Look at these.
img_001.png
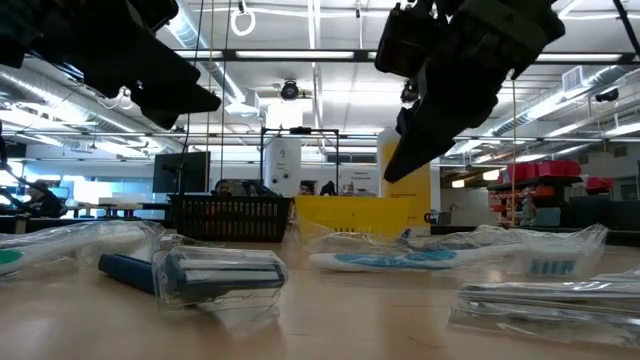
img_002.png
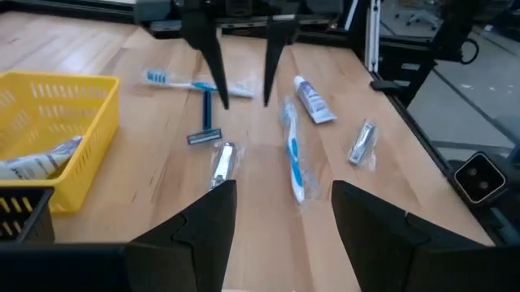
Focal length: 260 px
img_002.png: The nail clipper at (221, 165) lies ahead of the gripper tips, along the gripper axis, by 16.0 centimetres.
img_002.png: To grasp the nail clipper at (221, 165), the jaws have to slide left.
